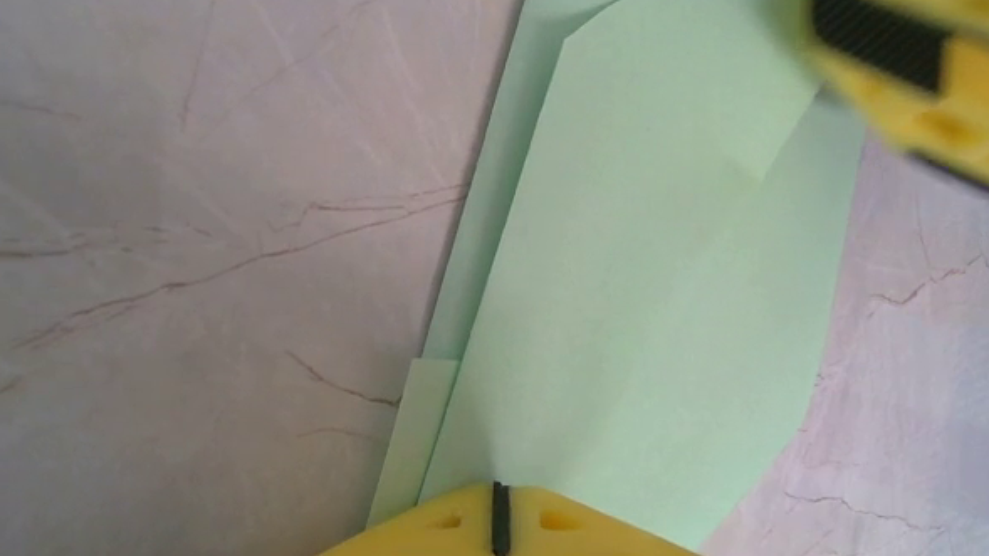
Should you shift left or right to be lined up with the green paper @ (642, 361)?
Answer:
right
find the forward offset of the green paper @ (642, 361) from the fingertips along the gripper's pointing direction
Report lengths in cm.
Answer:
2.6 centimeters
